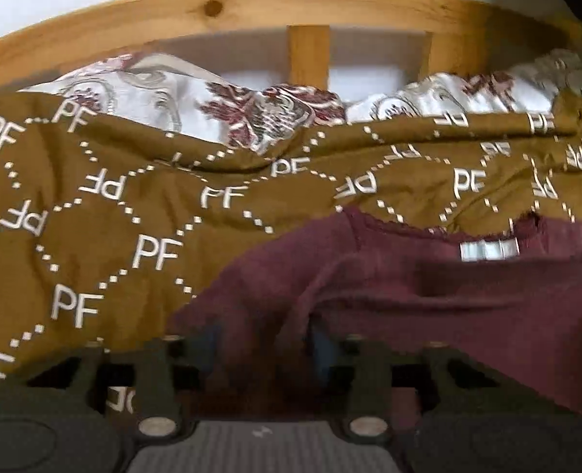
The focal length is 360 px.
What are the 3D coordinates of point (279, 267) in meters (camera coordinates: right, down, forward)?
(-0.007, 0.019, 0.215)

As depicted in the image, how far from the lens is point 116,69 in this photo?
1.013ft

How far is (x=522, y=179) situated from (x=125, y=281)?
0.339m

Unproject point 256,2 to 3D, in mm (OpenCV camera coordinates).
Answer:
(-33, -249, 324)

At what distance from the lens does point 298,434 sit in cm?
5.8

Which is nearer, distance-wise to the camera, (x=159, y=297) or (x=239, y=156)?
(x=159, y=297)

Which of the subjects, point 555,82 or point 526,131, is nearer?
point 526,131

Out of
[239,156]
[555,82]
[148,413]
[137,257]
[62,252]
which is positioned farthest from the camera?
[555,82]

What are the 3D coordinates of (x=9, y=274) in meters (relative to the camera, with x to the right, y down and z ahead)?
(-0.169, 0.023, 0.168)

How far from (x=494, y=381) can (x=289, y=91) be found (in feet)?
1.196

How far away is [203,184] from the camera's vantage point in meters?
0.274

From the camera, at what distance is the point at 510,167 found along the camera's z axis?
0.271 metres

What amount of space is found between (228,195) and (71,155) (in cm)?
13.2

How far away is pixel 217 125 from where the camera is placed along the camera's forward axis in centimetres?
33.2

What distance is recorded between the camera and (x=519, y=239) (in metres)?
0.246

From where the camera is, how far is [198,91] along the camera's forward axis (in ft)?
1.117

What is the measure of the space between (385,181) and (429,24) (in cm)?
27.8

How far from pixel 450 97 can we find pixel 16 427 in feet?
1.539

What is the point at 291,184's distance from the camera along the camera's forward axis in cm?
27.6

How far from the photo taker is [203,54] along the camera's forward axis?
1.173 feet

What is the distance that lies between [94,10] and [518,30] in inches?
22.49

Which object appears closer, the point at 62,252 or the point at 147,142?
the point at 62,252

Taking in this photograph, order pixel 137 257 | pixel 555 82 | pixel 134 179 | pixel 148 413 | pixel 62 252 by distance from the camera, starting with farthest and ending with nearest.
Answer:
pixel 555 82 → pixel 134 179 → pixel 137 257 → pixel 62 252 → pixel 148 413
